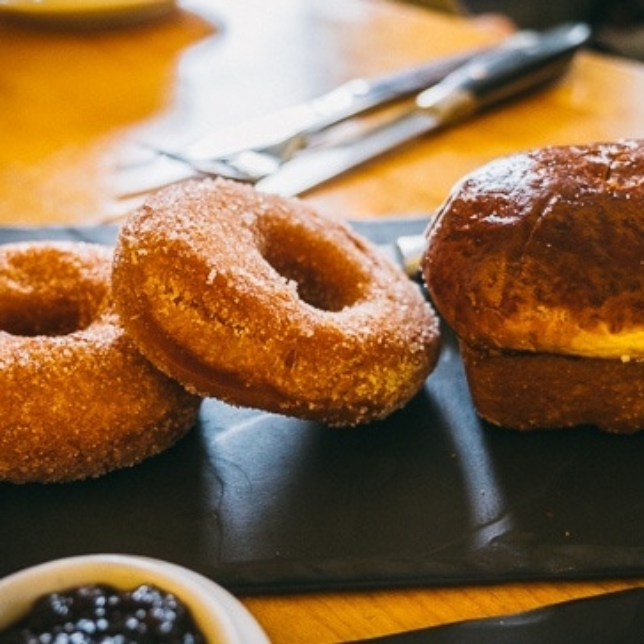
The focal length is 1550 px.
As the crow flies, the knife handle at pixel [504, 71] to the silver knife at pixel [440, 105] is 3.1 cm.
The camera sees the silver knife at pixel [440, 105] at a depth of 54.7 cm.
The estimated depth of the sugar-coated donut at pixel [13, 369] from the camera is 36.7 cm.
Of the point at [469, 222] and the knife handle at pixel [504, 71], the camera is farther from the knife handle at pixel [504, 71].
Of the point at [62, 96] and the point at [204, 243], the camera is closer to the point at [204, 243].
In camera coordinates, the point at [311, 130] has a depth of 52.1 cm.
